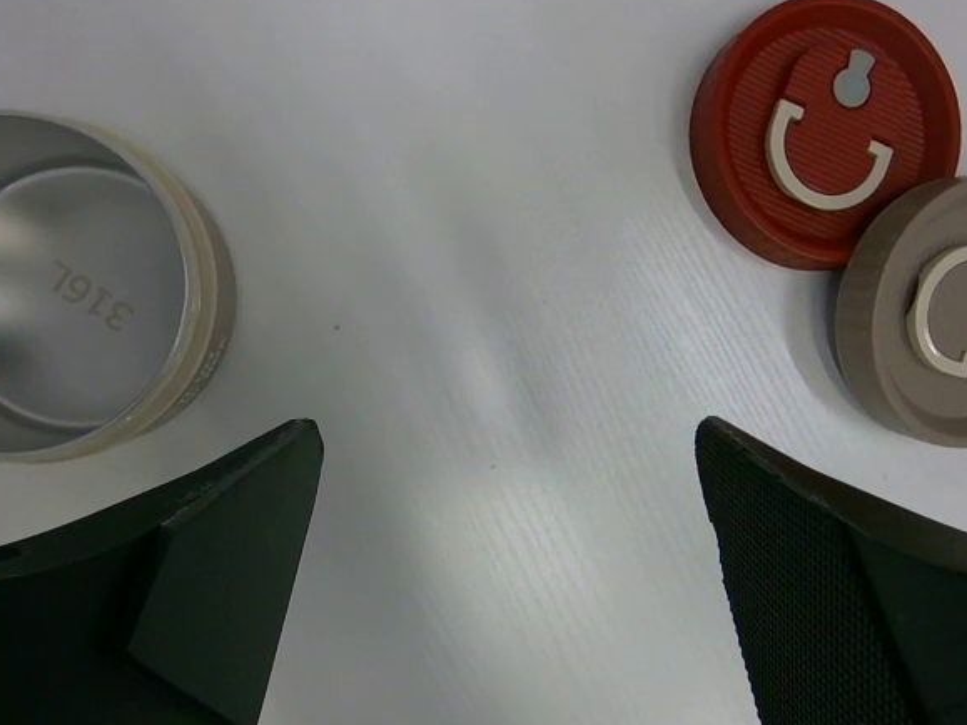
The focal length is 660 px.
Is the end effector offset to the right relative to the taupe lid seen at (x=929, y=318)? No
If you had to move the red lid seen at (x=825, y=112) by hand to line it up with the gripper, which sideways direction in the image would you move it? Left
The taupe lid seen at (x=929, y=318) stays where it is. Does the red lid seen at (x=825, y=112) need to move up or down in the image to get there? Down
